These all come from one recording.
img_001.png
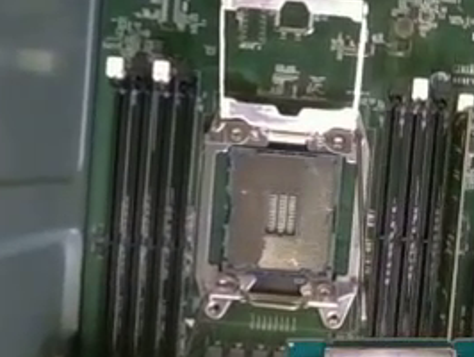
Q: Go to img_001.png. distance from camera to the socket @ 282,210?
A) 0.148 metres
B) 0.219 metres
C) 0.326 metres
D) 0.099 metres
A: C)
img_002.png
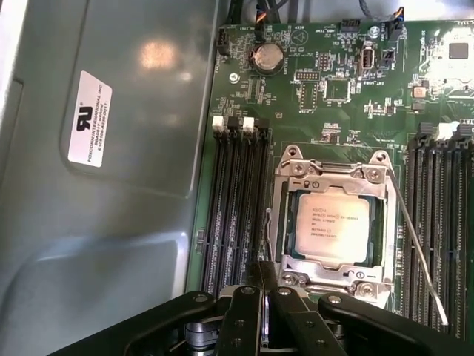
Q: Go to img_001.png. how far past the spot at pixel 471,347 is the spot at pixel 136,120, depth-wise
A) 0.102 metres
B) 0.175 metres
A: B)
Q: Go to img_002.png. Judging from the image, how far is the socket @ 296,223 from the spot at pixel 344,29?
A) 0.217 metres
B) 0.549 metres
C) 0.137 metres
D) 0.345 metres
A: C)
